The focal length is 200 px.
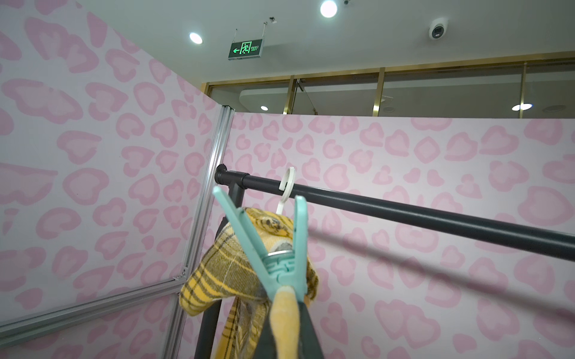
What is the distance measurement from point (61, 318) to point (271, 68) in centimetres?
233.1

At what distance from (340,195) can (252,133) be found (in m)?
0.495

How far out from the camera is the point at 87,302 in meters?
0.425

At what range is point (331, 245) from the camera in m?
0.515

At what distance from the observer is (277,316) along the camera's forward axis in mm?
74

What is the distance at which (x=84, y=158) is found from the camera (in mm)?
404

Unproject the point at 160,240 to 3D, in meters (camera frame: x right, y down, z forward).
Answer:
(-0.350, 0.159, 0.565)

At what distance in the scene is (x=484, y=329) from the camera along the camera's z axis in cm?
37.8

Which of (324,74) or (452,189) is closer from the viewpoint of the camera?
(452,189)

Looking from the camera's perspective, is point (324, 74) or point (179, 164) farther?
point (324, 74)

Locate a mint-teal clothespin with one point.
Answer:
(279, 264)

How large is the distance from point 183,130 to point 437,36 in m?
1.734

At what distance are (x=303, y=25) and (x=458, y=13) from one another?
1030 mm

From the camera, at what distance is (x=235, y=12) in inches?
63.79

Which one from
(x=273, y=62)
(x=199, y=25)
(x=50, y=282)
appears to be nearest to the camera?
(x=50, y=282)

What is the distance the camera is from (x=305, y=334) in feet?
0.218

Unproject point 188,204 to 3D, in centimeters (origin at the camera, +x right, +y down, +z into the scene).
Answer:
(-30.3, 6.9, 62.6)

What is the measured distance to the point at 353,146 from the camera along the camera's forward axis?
0.537 meters
